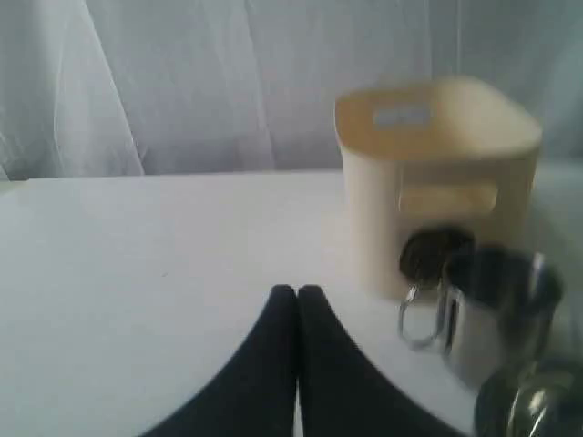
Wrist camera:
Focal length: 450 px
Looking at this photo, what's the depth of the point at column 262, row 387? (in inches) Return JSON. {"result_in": 2.8}
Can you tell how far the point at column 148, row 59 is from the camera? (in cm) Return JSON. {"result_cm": 73.8}
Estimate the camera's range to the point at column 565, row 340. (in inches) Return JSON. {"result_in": 15.2}
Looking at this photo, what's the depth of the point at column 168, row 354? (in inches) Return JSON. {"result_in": 15.8}
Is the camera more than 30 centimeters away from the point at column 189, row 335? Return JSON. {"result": true}
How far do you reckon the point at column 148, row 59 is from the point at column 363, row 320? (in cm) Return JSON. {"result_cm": 55.4}
